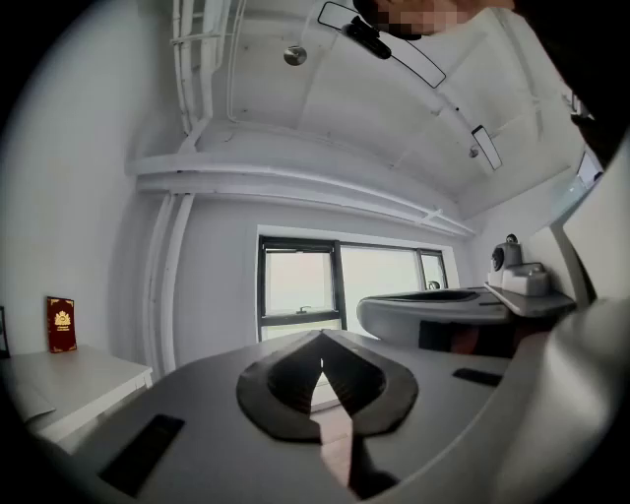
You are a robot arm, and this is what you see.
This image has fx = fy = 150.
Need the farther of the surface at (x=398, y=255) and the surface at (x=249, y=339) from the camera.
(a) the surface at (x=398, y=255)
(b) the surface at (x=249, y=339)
a
